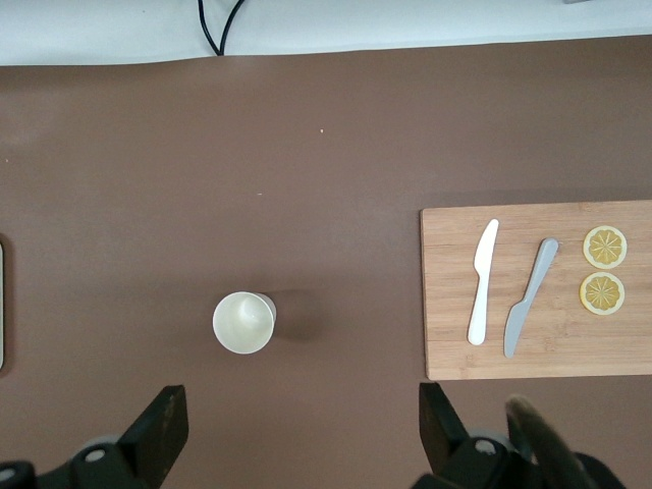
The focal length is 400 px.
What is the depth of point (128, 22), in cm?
59.4
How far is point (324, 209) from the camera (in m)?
0.565
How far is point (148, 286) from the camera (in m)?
0.574
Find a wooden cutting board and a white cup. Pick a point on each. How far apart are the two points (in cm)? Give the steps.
Wooden cutting board: at (564, 341), depth ≈ 53.2 cm
White cup: at (246, 315), depth ≈ 56.2 cm
Difference in the image plane ≈ 44.1 cm
Depth difference = 56.2 - 53.2 = 3.0 cm
Distance = sqrt(difference in the image plane^2 + depth difference^2) = sqrt(44.1^2 + 3.0^2) = 44.2 cm
